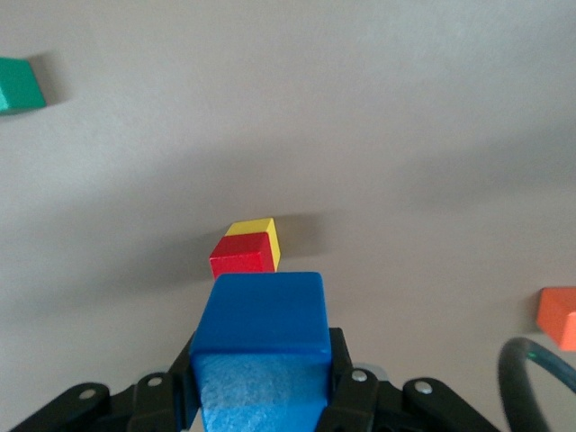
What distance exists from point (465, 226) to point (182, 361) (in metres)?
0.351

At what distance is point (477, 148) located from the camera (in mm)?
355

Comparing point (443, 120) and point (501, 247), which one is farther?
point (501, 247)

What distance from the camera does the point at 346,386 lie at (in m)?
0.109

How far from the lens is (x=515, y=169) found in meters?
0.359

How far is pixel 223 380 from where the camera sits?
12.2 cm

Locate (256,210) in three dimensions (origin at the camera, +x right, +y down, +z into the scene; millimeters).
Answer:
(-39, -8, 401)

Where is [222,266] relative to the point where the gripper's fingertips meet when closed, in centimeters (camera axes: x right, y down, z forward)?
(-5.1, -1.5, 15.5)

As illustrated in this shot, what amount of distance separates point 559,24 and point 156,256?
48.2cm

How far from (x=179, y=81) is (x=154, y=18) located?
62 millimetres

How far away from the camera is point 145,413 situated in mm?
95

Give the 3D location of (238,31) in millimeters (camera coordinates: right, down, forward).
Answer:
(-50, -181, 338)

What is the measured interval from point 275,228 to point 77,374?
15.34 inches

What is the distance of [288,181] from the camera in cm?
38.6

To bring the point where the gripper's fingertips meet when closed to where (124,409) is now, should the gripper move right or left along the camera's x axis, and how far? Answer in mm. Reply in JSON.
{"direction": "left", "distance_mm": 41}

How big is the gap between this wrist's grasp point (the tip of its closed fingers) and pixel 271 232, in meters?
0.223

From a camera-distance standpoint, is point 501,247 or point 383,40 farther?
point 501,247

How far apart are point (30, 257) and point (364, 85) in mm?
466

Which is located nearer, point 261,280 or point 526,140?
point 261,280

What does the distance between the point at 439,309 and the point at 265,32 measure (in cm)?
36.8

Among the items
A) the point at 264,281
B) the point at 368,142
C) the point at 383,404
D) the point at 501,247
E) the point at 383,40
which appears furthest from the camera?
the point at 501,247

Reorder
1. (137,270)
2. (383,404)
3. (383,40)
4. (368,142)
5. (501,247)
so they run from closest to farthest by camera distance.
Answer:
(383,404), (383,40), (368,142), (501,247), (137,270)

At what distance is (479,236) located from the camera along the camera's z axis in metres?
0.387

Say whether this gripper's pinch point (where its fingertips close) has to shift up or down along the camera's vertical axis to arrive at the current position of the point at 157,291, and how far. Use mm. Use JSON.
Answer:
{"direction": "down", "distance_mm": 36}

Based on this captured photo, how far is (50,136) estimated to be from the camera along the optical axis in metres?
0.392

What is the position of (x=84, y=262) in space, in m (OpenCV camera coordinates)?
(-0.266, 0.058, 0.447)

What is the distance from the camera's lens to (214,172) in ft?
1.277
